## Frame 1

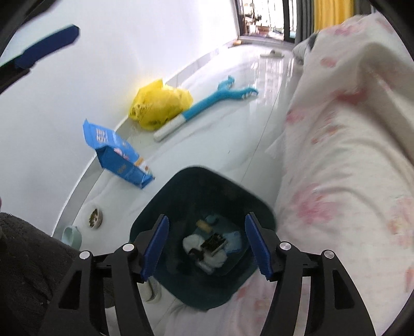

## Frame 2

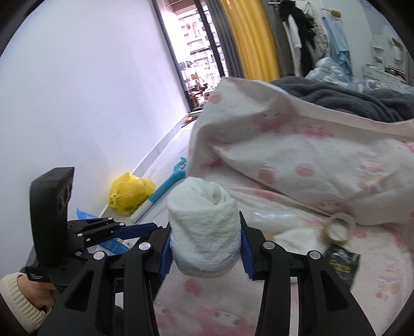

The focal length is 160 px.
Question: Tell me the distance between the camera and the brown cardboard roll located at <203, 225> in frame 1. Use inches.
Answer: 19.7 inches

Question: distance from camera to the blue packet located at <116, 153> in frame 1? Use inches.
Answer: 18.4 inches

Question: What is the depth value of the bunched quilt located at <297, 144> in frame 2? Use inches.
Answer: 8.4 inches

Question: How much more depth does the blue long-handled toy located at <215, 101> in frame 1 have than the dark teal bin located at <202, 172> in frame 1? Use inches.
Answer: 20.1 inches

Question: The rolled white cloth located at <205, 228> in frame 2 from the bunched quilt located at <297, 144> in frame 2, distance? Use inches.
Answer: 8.2 inches

